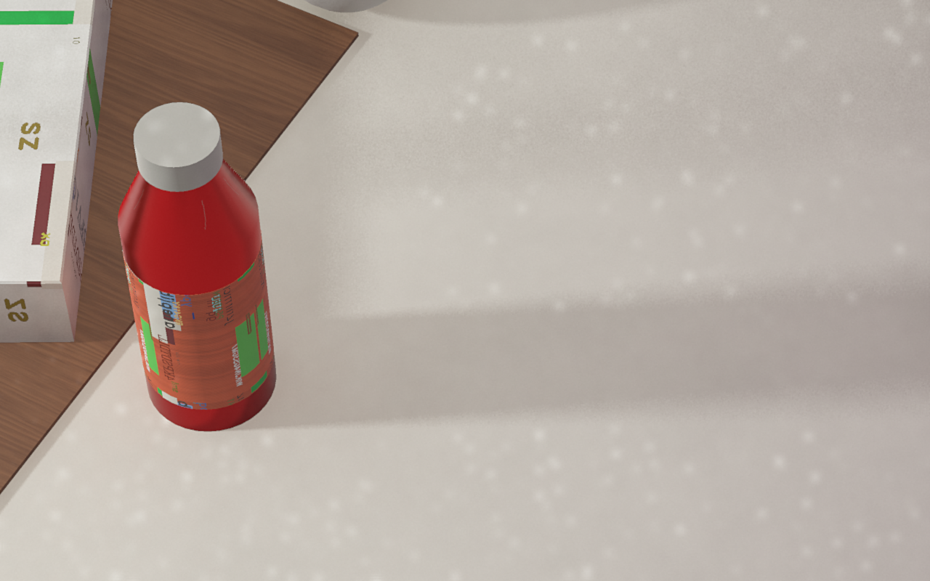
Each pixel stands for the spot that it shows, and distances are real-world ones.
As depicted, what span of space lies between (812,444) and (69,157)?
0.31m

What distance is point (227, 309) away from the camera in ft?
3.04

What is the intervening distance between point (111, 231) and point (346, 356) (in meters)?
0.12

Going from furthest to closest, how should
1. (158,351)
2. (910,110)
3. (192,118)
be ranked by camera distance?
(910,110) > (158,351) > (192,118)

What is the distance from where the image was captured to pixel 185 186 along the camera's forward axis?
88.2 cm

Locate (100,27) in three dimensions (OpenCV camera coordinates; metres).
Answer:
(-0.155, -0.112, 1.082)

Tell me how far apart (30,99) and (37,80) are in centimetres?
1.1

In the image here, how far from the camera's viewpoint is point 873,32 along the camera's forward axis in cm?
110.9

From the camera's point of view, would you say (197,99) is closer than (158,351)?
No

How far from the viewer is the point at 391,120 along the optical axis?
1.08 metres

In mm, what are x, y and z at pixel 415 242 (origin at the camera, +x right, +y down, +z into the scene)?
(-20, -19, 1038)

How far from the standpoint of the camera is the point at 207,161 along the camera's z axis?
0.88 m

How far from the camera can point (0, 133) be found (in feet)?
3.35

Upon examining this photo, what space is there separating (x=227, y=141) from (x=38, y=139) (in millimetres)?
87

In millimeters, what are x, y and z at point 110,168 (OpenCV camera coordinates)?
(-148, -51, 1060)

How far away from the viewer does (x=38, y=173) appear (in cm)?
100.8

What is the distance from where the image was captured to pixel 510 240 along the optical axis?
1.04m

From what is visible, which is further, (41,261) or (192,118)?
(41,261)

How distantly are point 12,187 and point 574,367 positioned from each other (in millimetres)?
233

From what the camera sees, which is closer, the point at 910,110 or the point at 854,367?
the point at 854,367

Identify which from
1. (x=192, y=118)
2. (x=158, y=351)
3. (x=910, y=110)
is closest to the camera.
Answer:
(x=192, y=118)

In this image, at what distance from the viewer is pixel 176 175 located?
2.875 feet

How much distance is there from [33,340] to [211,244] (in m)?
0.14
